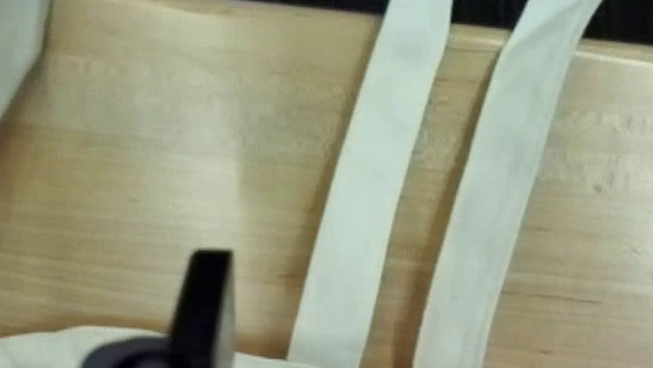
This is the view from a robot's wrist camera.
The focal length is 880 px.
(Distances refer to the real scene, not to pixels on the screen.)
Q: How far is the spot at pixel 389,182 away from the spot at pixel 595,86? Reply in plain English.
A: 83 mm
Q: Check whether the distance from the camera to the spot at pixel 330,114 is below 670 mm. Reply YES or NO.
A: YES
Q: So how far away from us is the spot at pixel 164,281 in this picture? Reply in plain English.
A: Depth: 322 mm.
